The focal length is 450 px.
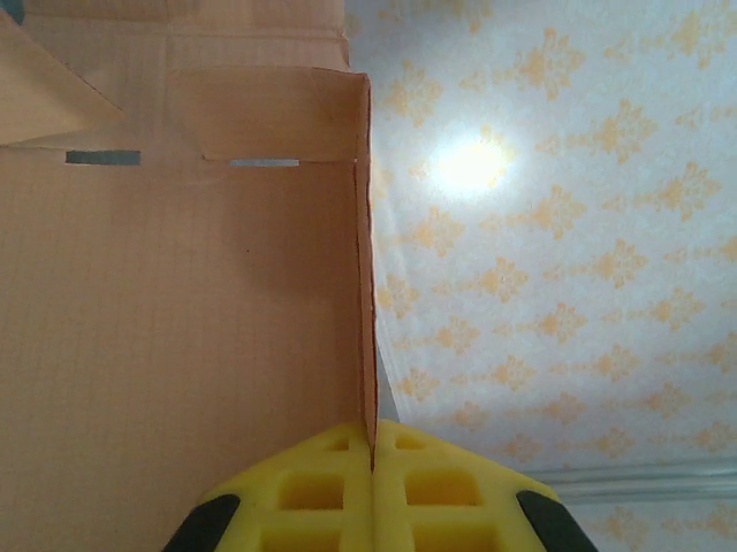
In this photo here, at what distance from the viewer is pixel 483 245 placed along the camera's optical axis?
0.490m

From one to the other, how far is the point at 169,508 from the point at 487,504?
0.295 ft

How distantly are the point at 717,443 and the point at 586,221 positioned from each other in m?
0.397

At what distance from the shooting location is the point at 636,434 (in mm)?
607

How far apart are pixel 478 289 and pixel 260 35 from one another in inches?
16.29

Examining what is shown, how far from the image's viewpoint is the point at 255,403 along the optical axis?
0.121m

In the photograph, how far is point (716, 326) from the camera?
51.0 cm

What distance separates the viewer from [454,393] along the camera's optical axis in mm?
603

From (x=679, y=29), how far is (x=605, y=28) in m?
0.060

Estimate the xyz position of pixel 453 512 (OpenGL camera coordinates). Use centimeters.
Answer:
(1.1, -3.2, -6.0)

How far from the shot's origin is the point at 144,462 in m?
0.116

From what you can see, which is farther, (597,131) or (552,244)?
(552,244)

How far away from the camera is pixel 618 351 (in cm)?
54.2

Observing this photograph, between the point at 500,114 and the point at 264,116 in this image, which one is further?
the point at 500,114

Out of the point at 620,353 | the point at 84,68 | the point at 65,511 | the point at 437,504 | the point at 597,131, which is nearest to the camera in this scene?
the point at 437,504

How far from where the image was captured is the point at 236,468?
11.6 centimetres

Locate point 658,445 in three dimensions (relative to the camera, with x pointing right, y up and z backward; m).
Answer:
(0.392, -0.239, -0.613)

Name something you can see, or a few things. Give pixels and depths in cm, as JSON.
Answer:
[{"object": "paper box", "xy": [173, 345], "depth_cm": 12.5}]
